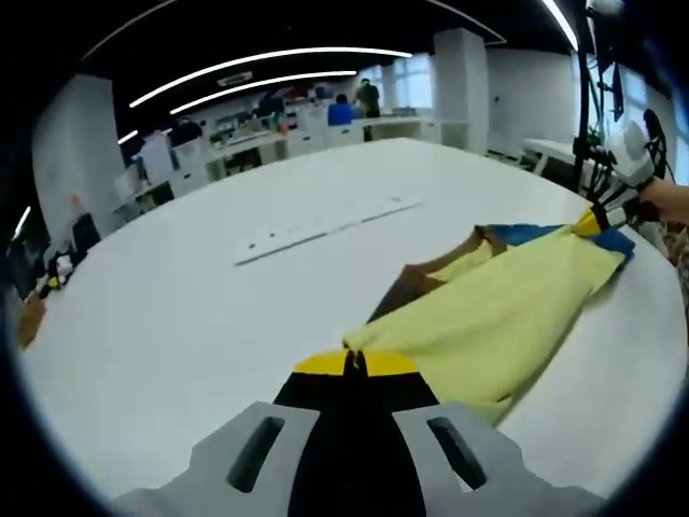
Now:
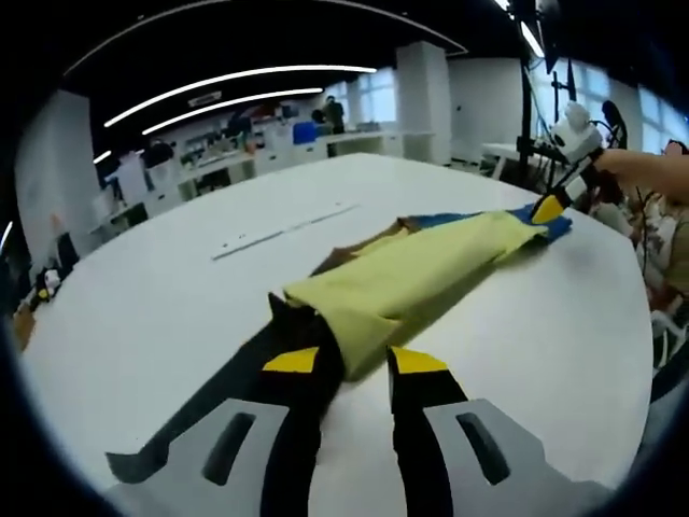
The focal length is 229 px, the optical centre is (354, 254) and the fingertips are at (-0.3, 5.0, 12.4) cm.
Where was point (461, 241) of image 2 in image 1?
[555, 272]
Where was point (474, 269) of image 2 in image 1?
[573, 312]
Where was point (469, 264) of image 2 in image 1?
[569, 306]
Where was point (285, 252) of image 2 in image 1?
[331, 259]
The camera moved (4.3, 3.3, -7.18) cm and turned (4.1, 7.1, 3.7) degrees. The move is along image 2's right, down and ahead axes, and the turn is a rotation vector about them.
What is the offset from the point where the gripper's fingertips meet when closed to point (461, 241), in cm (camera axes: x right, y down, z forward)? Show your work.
In image 1: (555, 272)
Lens distortion: too large to triangulate
Depth ≈ 24.8 cm
Right of the camera ≈ 12.6 cm
Down from the camera ≈ -1.5 cm
From the fingertips = (right, down, depth) − fingertips = (12.6, -1.5, 24.8) − (-0.3, 5.0, 12.4) = (12.9, -6.5, 12.4) cm
Between the fingers? no
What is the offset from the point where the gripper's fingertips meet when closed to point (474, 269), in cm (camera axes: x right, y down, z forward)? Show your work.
In image 1: (573, 312)
Lens distortion: too large to triangulate
Depth ≈ 22.9 cm
Right of the camera ≈ 13.3 cm
Down from the camera ≈ 1.7 cm
From the fingertips = (right, down, depth) − fingertips = (13.3, 1.7, 22.9) − (-0.3, 5.0, 12.4) = (13.6, -3.3, 10.5) cm
Between the fingers? no
